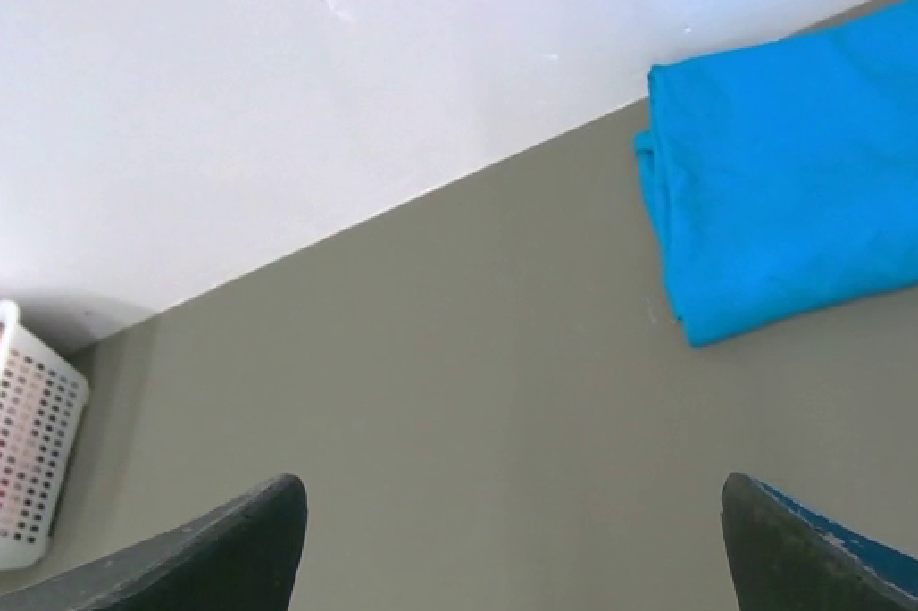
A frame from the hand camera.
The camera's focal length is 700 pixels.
lateral correction for the blue cloth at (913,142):
right
